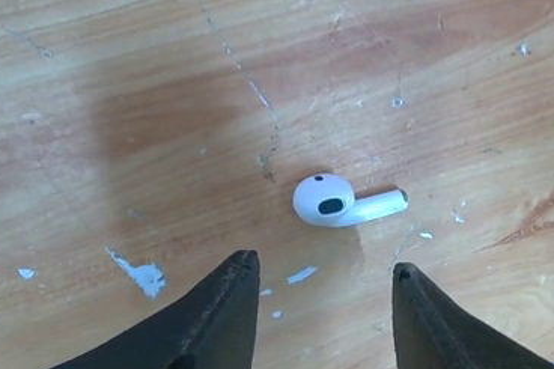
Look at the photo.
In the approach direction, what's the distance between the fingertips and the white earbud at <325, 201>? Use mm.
Estimated 19 mm.
